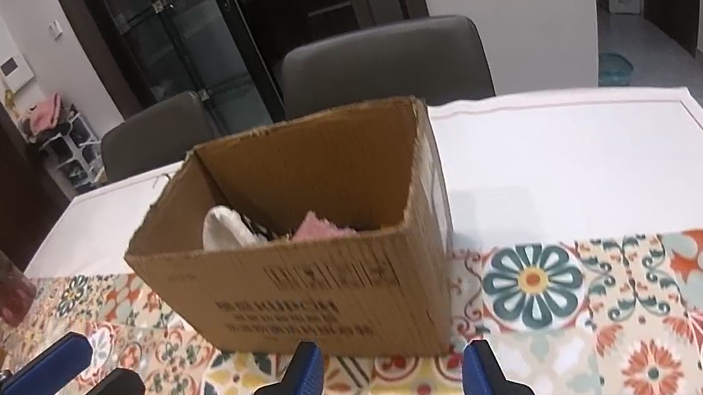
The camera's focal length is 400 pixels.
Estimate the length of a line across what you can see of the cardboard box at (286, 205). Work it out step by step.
True size ~ 19.7 cm
Edges: (285, 123), (290, 351)
Apparent size = sqrt((290 - 285)**2 + (351 - 123)**2) = 228 px
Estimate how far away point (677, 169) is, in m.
0.366
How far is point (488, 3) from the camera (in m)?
1.105
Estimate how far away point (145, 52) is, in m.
1.447
